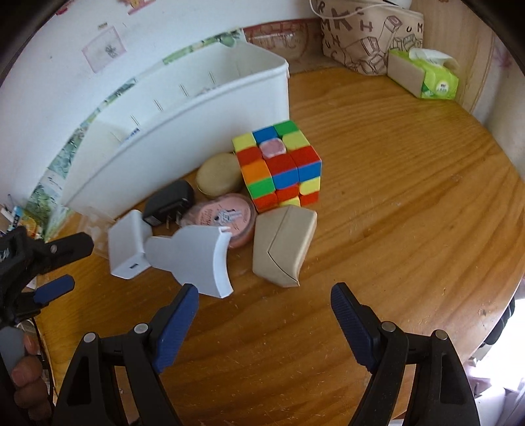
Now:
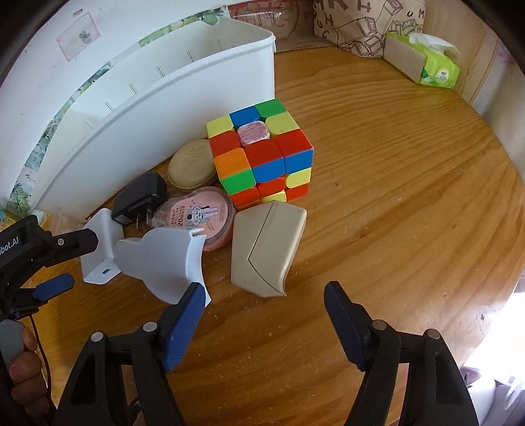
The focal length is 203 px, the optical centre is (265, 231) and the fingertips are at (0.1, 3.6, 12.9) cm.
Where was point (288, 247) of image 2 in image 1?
[301, 242]
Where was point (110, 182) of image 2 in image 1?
[140, 188]
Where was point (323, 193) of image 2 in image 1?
[331, 200]
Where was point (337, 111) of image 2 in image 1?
[344, 128]
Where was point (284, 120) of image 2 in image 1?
[298, 138]
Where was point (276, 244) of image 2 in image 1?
[291, 240]
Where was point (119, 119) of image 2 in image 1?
[149, 135]
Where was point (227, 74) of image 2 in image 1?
[248, 98]
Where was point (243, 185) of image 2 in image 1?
[265, 191]
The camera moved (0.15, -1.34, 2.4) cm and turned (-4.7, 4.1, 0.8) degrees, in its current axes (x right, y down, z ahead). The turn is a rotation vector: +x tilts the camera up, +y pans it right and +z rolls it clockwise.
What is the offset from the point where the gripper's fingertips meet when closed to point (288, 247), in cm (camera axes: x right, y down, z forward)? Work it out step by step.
Same point in image 1: (301, 242)
Lens distortion: small
Without the rotation = (301, 242) rotated by (4.7, -4.1, -0.8) degrees = (286, 225)
Disparity in y = 225 − 247 = -22 px
Pixels from centre = 225 − 231 = -6 px
Depth = (focal length × move down − pixels from centre × move ahead) ÷ disparity = (203 × (-1.34) − (-6) × 2.4) ÷ (-22) = (-272.02 − (-14.4)) ÷ (-22) = -257.62 ÷ (-22) = 11.7 cm
Right of the camera = (x − centre x) × depth ÷ focal length = (288 − 265) × 11.7 ÷ 203 = 1.3 cm
Down from the camera = (y − centre y) × depth ÷ focal length = (247 − 231) × 11.7 ÷ 203 = 0.9 cm
Offset = (right, down, depth) − fingertips = (1.3, 0.9, 11.7) − (0.1, 3.6, 12.9) = (1.2, -2.7, -1.2) cm
Would the fingertips close on that exact spot? no
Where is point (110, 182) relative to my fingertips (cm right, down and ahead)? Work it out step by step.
Same point in image 1: (140, 188)
Lens distortion: too large to triangulate
Depth by eye ≈ 16.3 cm
Right of the camera ≈ -16.4 cm
Down from the camera ≈ -5.2 cm
Offset = (right, down, depth) − fingertips = (-16.4, -5.2, 16.3) − (0.1, 3.6, 12.9) = (-16.5, -8.8, 3.4) cm
Would the fingertips close on that exact spot? no
